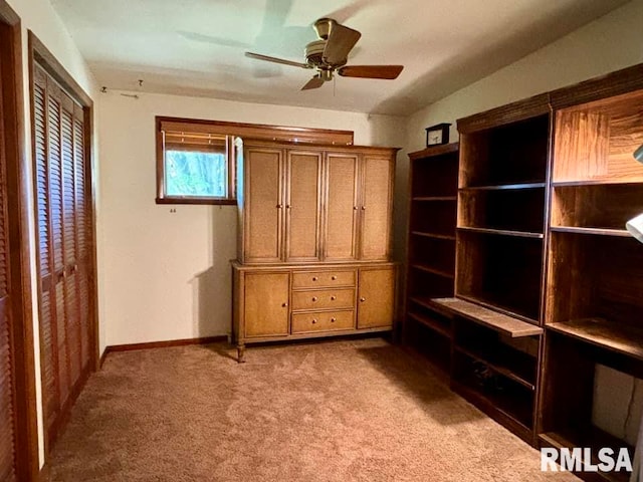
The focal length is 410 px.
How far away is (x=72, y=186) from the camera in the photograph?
8.80ft

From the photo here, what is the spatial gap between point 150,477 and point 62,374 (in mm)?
926

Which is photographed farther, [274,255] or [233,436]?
[274,255]

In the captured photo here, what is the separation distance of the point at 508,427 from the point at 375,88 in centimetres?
275

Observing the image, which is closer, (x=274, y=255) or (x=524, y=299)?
(x=524, y=299)

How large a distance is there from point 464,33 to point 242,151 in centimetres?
193

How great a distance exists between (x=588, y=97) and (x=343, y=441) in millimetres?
2220

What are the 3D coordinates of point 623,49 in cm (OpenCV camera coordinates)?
(162, -103, 219)

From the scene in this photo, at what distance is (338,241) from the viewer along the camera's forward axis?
385cm

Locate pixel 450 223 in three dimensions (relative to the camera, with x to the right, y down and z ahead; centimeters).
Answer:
(118, -16, 373)

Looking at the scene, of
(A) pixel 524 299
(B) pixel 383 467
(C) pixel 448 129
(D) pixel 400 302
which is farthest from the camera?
(D) pixel 400 302

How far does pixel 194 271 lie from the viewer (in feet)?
12.9

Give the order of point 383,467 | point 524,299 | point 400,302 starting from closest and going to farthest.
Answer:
point 383,467, point 524,299, point 400,302

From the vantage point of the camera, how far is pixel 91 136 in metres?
3.10

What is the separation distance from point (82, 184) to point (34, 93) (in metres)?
1.14

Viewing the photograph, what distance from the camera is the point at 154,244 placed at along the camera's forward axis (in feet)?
12.5

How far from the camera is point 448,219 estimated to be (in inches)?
148

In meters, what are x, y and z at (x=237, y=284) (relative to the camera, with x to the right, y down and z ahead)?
(-0.73, 0.38, 3.55)

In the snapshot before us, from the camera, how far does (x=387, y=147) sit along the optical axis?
4.19 metres

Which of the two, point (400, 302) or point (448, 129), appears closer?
point (448, 129)

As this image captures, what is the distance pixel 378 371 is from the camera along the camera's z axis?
11.0 ft

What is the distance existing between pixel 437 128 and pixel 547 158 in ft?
4.61

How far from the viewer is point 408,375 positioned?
328 centimetres
